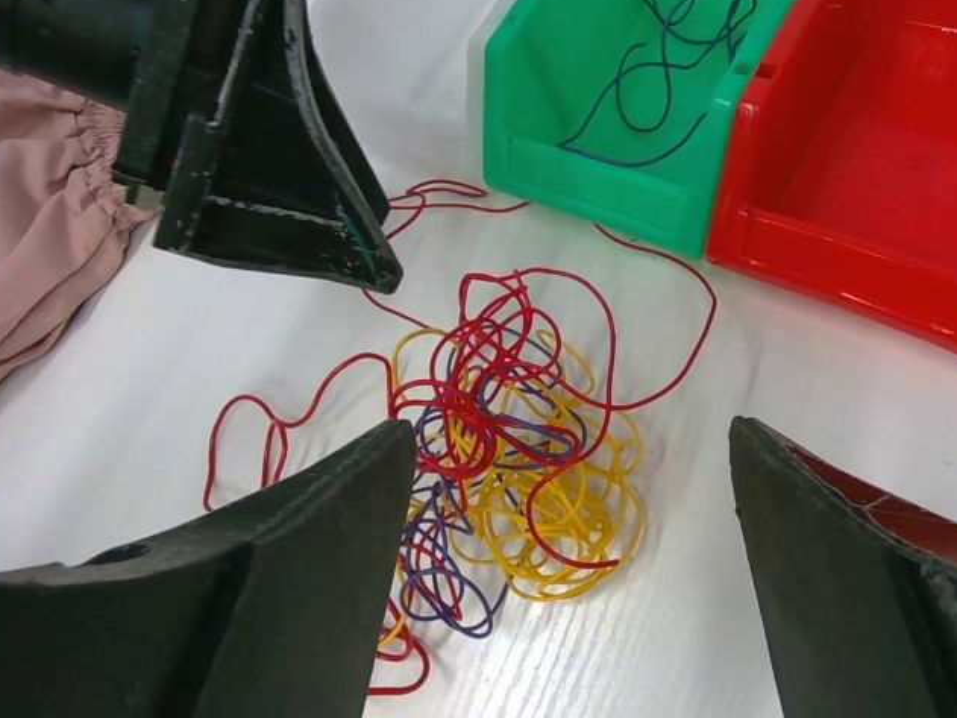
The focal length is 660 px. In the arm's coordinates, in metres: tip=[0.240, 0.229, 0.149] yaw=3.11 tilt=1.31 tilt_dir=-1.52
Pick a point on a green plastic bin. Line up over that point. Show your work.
Green plastic bin: at (566, 34)
Spot straight below the gripper: (670, 524)
Error right in the picture ≈ -0.028 m
Error up in the picture ≈ 0.226 m
Picture right, in the arm's axes = (cos(yaw), sin(yaw)) = (cos(3.11), sin(3.11)) = (-1.000, 0.032)
Picture up, in the arm's axes = (-sin(yaw), cos(yaw)) = (-0.032, -1.000)
Move = error right · picture right + error up · picture up = -0.028 · (-1.000, 0.032) + 0.226 · (-0.032, -1.000) = (0.021, -0.227) m
Goal = tip + move = (0.240, 0.229) + (0.021, -0.227) = (0.261, 0.002) m
Length of the move = √(0.021² + (-0.227)²) = 0.228 m
Lined up before moving (within 0.02 m)? 0.228 ≥ 0.02, so no
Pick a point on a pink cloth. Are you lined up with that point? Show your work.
Pink cloth: at (35, 220)
Spot straight below the gripper: (670, 524)
Error right in the picture ≈ -0.378 m
Error up in the picture ≈ 0.195 m
Picture right, in the arm's axes = (cos(yaw), sin(yaw)) = (cos(3.11), sin(3.11)) = (-1.000, 0.032)
Picture up, in the arm's axes = (-sin(yaw), cos(yaw)) = (-0.032, -1.000)
Move = error right · picture right + error up · picture up = -0.378 · (-1.000, 0.032) + 0.195 · (-0.032, -1.000) = (0.372, -0.207) m
Goal = tip + move = (0.240, 0.229) + (0.372, -0.207) = (0.612, 0.022) m
Length of the move = √(0.372² + (-0.207)²) = 0.426 m
Lined up (within 0.02 m)? 0.426 ≥ 0.02, so no
